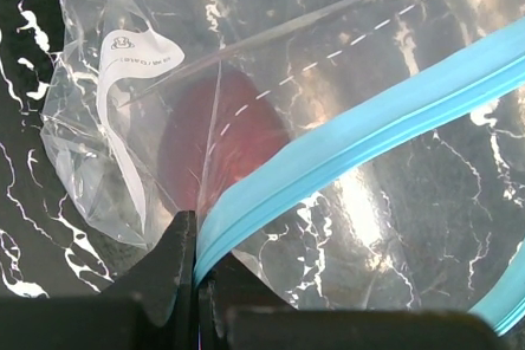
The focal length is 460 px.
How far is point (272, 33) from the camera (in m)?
0.292
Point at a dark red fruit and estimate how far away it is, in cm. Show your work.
Pixel: (220, 131)
Edges: (159, 185), (259, 95)
Apparent size = √((259 − 159)² + (185 − 95)²) = 135 px
Real size ≈ 8.5 cm
Distance = focal length × real size / apparent size = 460 × 8.5 / 135 = 29.0 cm
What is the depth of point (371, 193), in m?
0.311
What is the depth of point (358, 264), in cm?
32.3
